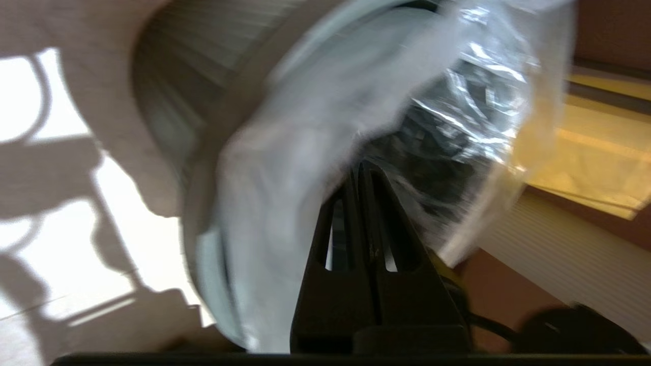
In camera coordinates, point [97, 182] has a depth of three hundred seventy-four millimetres.
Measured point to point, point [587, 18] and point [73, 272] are nine hundred seventy-three millimetres apart.
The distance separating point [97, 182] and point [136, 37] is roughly one hundred sixty-five millimetres.
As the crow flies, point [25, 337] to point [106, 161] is two hundred forty-five millimetres.
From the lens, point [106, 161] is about three hundred sixty-nine millimetres away.
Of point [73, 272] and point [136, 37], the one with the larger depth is point [73, 272].
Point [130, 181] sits three hundred ninety-five millimetres from the camera.
